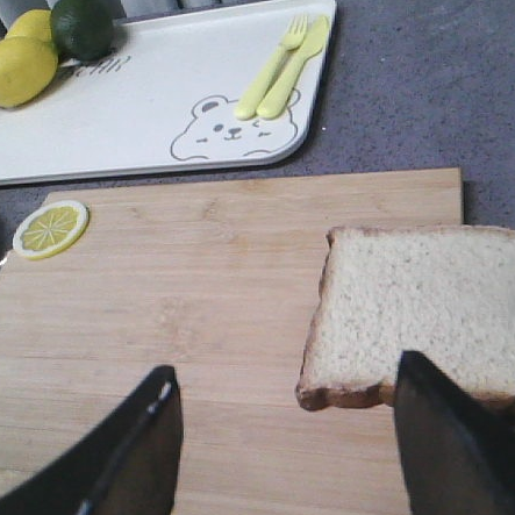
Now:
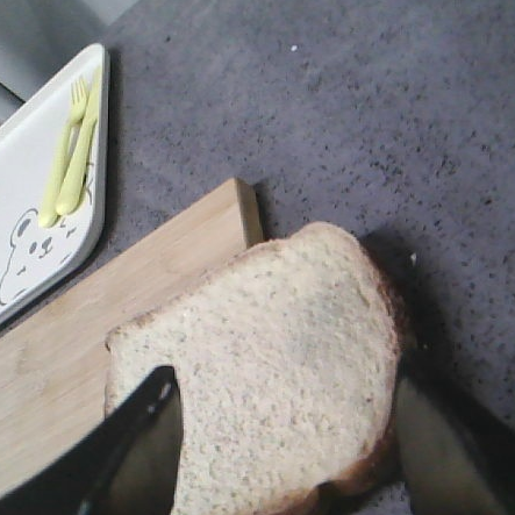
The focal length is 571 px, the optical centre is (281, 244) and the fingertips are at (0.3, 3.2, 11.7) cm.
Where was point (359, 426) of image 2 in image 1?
out of view
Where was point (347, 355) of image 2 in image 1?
out of view
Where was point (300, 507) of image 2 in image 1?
[499, 403]
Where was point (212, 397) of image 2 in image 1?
[431, 308]
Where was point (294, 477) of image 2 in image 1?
[498, 383]
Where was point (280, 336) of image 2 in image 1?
[503, 294]
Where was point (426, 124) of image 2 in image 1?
out of view
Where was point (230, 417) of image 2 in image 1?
[447, 328]
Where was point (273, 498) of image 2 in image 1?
[477, 390]
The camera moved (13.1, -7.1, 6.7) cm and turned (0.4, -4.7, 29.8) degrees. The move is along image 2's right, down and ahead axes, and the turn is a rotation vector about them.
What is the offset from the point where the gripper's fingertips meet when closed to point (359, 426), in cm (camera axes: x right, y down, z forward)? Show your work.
In image 1: out of view, so can't triangulate
Estimated depth ≈ 17.5 cm
Right of the camera = (x − centre x) × depth ÷ focal length = (359 − 281) × 17.5 ÷ 571 = 2.4 cm
Down from the camera = (y − centre y) × depth ÷ focal length = (426 − 244) × 17.5 ÷ 571 = 5.6 cm
Offset = (right, down, depth) − fingertips = (2.4, 5.6, 17.5) − (0.3, 3.2, 11.7) = (2.1, 2.4, 5.8) cm
Would the fingertips close on that exact spot? no
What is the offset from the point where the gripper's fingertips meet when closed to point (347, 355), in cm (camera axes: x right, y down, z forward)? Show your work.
In image 1: out of view, so can't triangulate
Estimated depth ≈ 18.9 cm
Right of the camera = (x − centre x) × depth ÷ focal length = (347 − 281) × 18.9 ÷ 571 = 2.2 cm
Down from the camera = (y − centre y) × depth ÷ focal length = (355 − 244) × 18.9 ÷ 571 = 3.7 cm
Offset = (right, down, depth) − fingertips = (2.2, 3.7, 18.9) − (0.3, 3.2, 11.7) = (1.9, 0.5, 7.2) cm
Would the fingertips close on that exact spot? no
